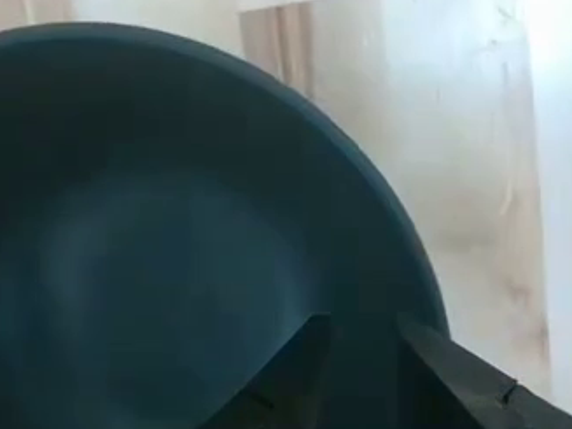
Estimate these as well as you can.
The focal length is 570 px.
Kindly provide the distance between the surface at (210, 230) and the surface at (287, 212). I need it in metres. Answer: 0.027 m.
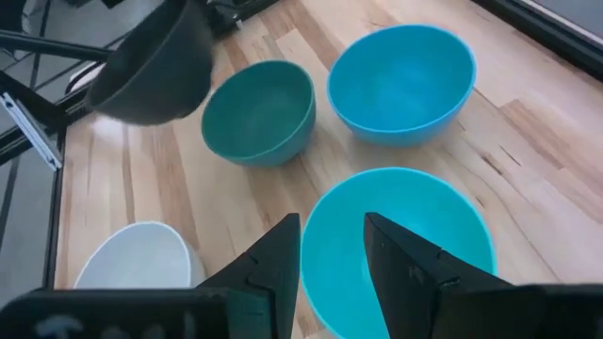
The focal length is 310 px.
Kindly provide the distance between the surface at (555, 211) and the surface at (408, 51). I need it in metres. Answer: 0.230 m.
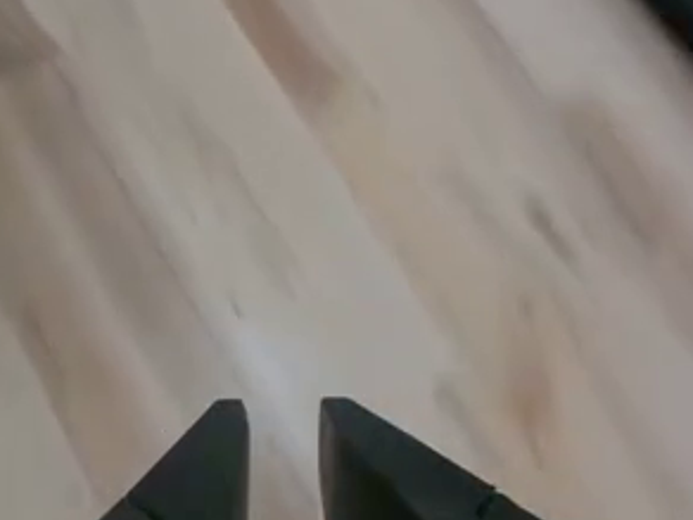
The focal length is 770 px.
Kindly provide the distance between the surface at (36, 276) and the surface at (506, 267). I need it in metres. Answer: 0.227 m.
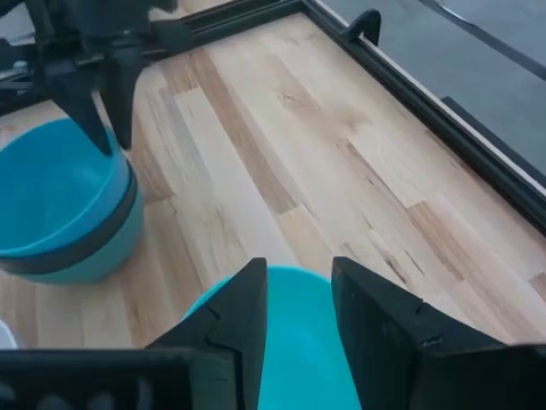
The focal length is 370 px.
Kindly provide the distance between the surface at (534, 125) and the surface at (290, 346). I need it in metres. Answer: 1.823 m.
